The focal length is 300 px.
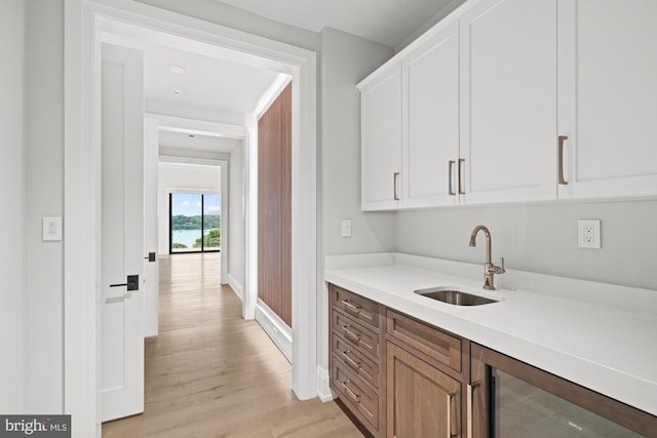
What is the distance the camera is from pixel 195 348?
3.03 meters

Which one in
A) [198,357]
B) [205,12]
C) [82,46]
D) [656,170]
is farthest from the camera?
[198,357]

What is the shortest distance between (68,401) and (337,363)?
1.46m

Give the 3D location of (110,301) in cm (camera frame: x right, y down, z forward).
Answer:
(-141, 53, 196)

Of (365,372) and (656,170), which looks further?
(365,372)

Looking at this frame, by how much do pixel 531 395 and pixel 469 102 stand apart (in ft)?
4.02

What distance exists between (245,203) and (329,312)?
2.39 m

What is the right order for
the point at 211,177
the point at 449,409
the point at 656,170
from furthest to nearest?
the point at 211,177
the point at 449,409
the point at 656,170

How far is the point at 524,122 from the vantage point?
4.05 ft

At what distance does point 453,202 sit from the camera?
157 centimetres

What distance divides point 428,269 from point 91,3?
8.13 feet

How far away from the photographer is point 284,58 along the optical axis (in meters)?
2.13

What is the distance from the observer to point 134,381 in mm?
2023

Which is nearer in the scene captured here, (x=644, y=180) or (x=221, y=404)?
(x=644, y=180)

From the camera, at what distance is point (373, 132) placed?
2170 mm

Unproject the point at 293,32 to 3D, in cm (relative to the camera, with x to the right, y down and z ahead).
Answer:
(-25, -134, 218)

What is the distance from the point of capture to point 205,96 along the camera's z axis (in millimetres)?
3514

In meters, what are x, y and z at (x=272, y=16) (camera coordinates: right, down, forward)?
(-0.38, -1.38, 2.07)

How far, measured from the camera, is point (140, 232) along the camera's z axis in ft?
6.73

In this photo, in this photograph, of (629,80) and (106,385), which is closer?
(629,80)

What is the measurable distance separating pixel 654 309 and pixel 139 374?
2722mm

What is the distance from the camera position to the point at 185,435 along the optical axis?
180 centimetres

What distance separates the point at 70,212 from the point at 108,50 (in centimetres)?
108
